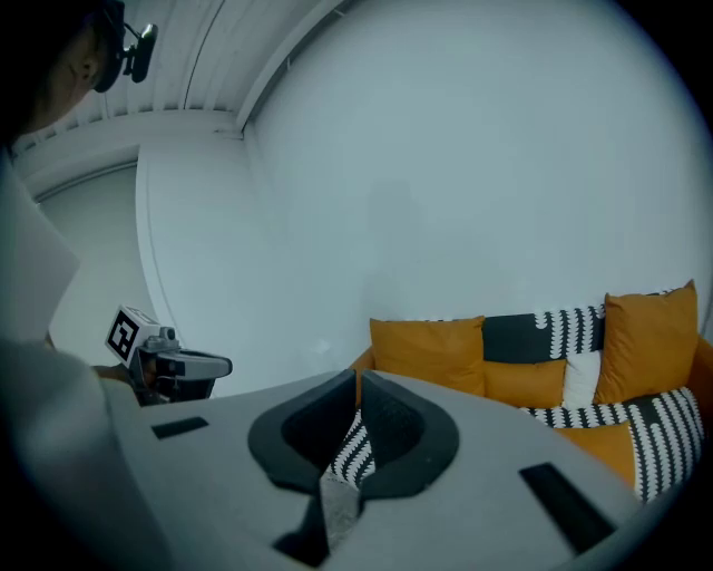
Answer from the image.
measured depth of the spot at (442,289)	28.1 in
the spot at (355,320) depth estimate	43.7 in
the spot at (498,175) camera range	17.4 in
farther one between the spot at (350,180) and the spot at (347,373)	the spot at (350,180)
